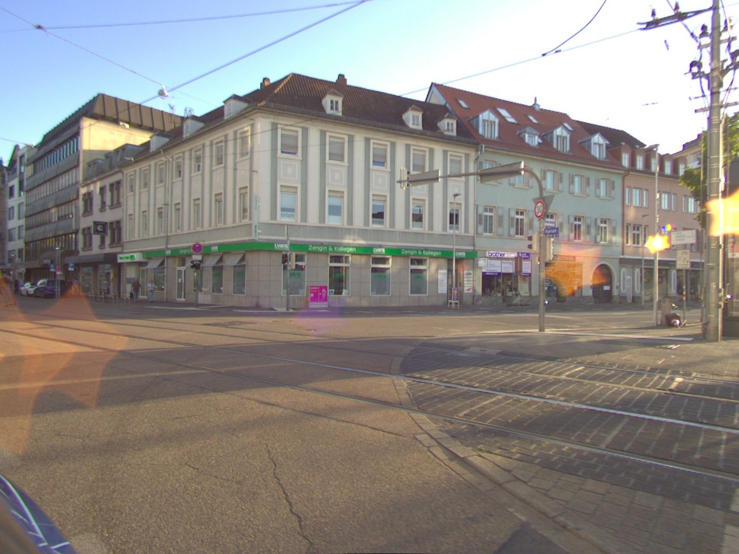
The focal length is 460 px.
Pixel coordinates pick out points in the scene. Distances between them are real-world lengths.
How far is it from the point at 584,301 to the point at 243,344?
108 feet

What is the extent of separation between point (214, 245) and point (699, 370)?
27410 mm

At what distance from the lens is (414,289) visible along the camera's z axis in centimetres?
3060

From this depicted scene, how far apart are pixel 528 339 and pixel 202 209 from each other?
2532 centimetres

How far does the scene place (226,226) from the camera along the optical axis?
29.0 m

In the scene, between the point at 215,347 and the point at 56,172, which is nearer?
the point at 215,347

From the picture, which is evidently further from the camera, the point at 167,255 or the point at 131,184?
the point at 131,184

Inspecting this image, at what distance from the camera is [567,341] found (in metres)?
11.3

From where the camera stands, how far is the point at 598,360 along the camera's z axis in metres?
8.59

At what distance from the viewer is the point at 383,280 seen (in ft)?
97.1

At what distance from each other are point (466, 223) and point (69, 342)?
85.0 feet

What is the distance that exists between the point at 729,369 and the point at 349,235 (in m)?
22.8

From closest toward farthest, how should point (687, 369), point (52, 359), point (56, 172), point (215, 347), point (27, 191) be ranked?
1. point (687, 369)
2. point (52, 359)
3. point (215, 347)
4. point (56, 172)
5. point (27, 191)

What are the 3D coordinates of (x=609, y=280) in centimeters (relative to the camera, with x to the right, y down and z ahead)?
(2056, 25, 3860)

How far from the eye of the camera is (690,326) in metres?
16.8

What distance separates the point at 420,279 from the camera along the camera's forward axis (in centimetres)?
3082

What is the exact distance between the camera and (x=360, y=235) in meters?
29.1

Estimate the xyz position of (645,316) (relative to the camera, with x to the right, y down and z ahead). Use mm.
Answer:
(14414, 1979, 23434)

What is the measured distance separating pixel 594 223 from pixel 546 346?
31.0 metres

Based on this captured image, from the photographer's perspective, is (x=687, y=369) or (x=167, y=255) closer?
(x=687, y=369)

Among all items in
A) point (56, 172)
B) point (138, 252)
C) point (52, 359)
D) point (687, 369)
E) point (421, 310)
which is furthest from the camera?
point (56, 172)

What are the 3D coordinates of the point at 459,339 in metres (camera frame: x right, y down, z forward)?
(2.38, 1.59, 12.06)

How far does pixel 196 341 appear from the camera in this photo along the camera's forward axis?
1085 centimetres
